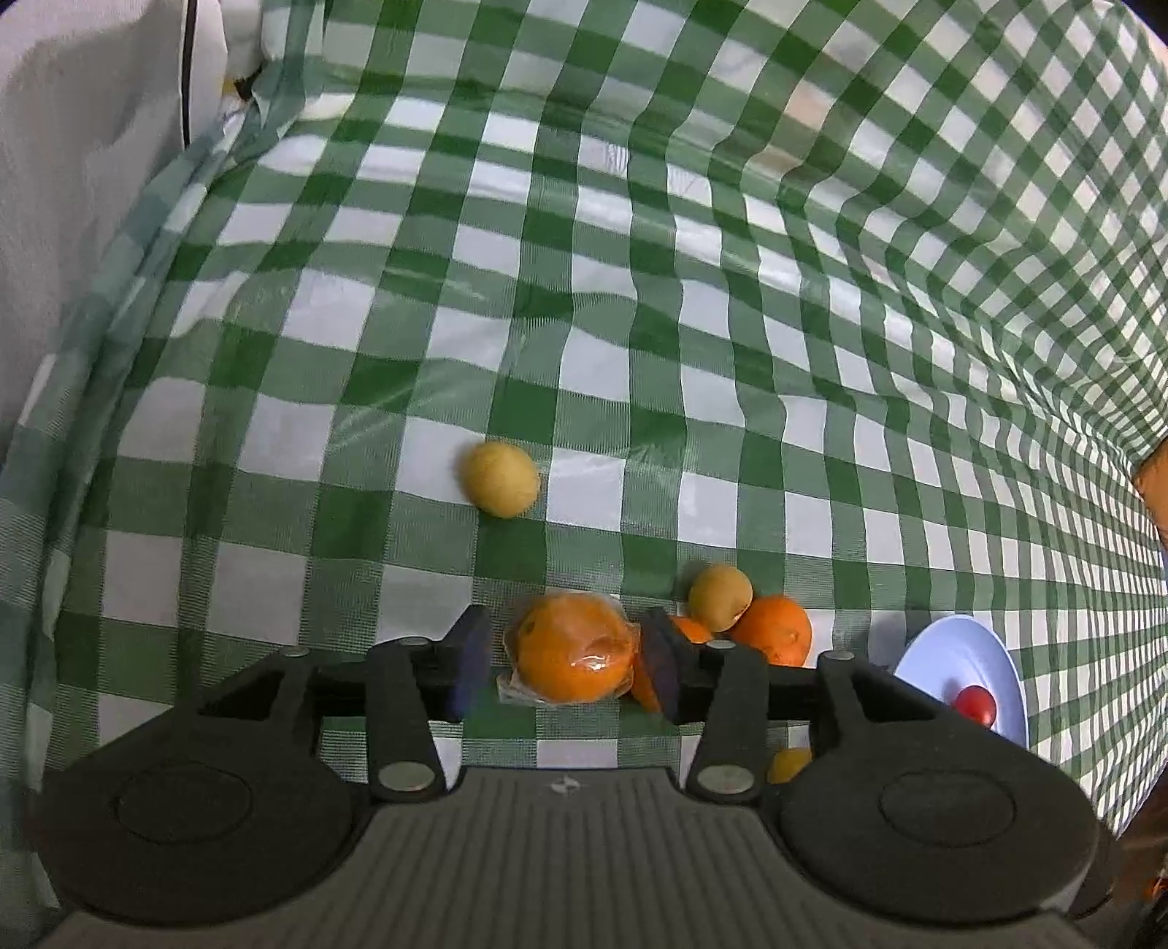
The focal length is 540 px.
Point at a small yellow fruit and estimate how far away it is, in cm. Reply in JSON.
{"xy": [501, 476], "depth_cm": 18.9}
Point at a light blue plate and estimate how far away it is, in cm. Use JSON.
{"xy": [955, 654], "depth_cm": 25.6}
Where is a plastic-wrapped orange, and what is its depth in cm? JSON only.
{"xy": [574, 647], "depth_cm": 14.7}
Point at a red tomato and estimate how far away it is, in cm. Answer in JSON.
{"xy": [975, 703], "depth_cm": 23.6}
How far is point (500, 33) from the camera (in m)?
0.239
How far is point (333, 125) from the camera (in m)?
0.243
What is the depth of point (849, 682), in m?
0.079
